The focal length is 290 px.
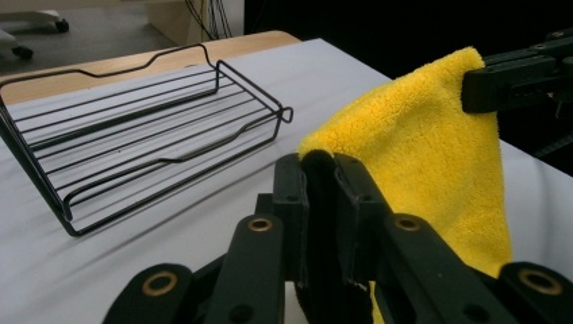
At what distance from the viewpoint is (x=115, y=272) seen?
0.195 m

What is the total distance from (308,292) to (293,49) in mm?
483

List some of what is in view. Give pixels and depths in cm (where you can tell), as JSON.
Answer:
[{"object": "wire rack", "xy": [135, 147]}, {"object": "towel", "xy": [433, 155], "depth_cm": 15.8}]

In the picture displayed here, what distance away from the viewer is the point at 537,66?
14.7 centimetres

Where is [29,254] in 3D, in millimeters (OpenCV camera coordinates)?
(-170, 61, 192)

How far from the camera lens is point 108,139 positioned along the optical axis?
277 millimetres

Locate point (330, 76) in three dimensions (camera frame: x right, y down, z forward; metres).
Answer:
(0.068, -0.135, 0.459)

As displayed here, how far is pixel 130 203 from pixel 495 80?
0.258 meters

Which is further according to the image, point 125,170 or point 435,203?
point 125,170

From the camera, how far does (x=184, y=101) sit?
0.340 meters

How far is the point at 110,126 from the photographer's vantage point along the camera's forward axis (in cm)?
29.0

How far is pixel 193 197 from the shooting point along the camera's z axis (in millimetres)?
249

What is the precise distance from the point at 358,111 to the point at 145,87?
31.0 centimetres

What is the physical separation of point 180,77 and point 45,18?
5.948 feet

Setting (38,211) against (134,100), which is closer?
(38,211)

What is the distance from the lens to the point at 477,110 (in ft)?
0.522

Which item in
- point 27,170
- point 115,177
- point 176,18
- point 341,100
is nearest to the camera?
point 27,170

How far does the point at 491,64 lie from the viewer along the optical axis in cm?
16.1
